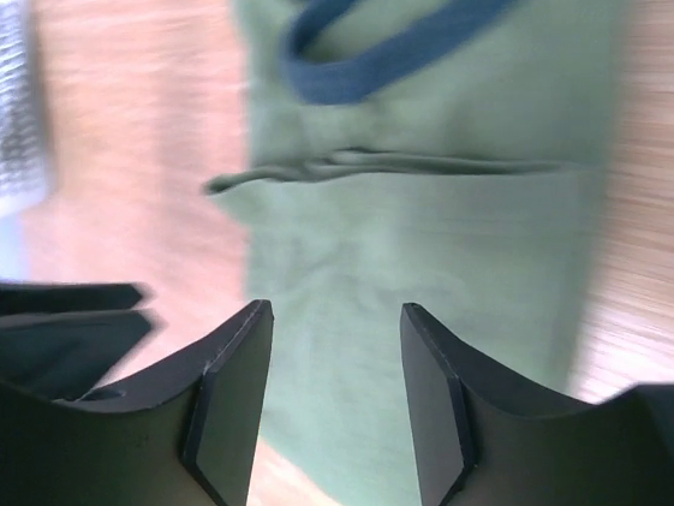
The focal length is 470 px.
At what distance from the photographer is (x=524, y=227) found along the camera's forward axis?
0.614 ft

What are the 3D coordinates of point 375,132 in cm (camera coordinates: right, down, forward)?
(1.8, -5.7, 22.4)

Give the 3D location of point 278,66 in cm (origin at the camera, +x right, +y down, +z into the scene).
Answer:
(-3.2, -10.2, 25.7)

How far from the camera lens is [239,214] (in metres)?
0.294

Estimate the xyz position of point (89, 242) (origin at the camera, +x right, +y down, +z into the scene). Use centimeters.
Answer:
(-25.2, -1.1, 47.9)

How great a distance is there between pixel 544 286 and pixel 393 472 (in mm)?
133

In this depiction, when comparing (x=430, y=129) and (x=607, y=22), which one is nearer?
(x=607, y=22)

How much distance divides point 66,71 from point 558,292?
1.484 feet

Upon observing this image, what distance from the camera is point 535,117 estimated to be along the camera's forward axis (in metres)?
0.176

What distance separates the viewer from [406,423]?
0.240 meters

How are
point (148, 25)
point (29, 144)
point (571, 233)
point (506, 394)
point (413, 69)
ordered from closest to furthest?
point (506, 394) < point (571, 233) < point (413, 69) < point (148, 25) < point (29, 144)

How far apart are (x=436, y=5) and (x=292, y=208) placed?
122 millimetres

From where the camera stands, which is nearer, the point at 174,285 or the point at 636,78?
the point at 636,78

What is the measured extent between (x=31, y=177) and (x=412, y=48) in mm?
459

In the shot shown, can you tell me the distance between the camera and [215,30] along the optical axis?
0.284 meters

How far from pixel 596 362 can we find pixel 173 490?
0.169m

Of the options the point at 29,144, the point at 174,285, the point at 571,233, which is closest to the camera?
the point at 571,233

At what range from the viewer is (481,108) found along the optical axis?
7.44 inches

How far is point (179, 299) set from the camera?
1.257 ft

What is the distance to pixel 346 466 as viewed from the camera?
269 millimetres

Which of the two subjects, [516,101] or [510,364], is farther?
[510,364]

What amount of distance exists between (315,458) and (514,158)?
0.209m

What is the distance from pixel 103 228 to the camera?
0.448m
